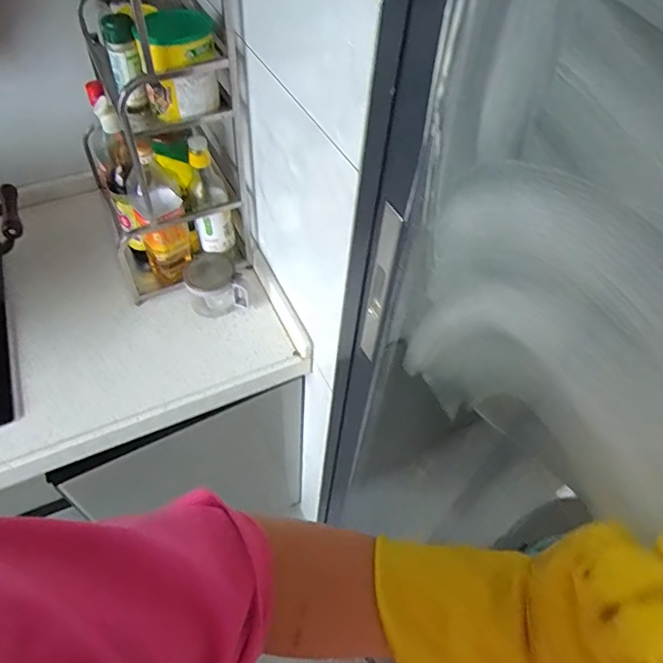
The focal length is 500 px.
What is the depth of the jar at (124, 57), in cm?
64.1
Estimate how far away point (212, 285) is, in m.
0.805
